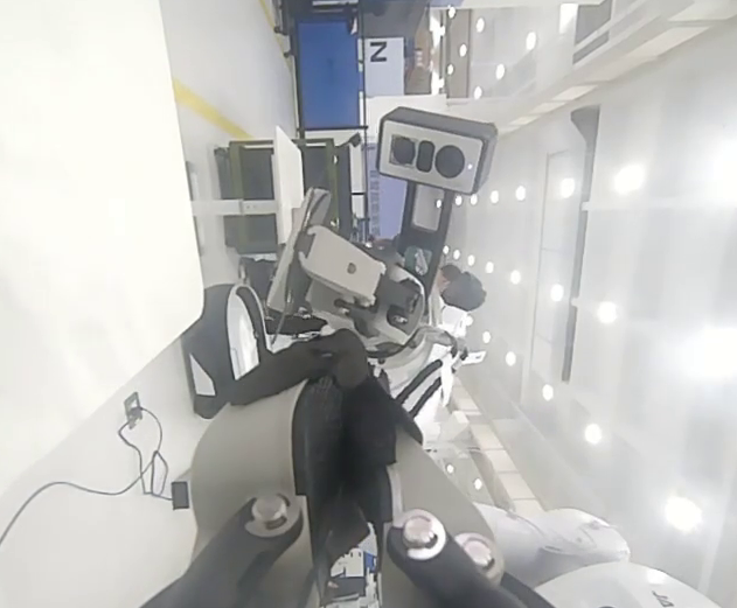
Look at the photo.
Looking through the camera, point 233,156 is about 378 centimetres away.
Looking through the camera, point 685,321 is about 462 centimetres away.
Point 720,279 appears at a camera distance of 435 centimetres.
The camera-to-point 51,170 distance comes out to 45 centimetres.
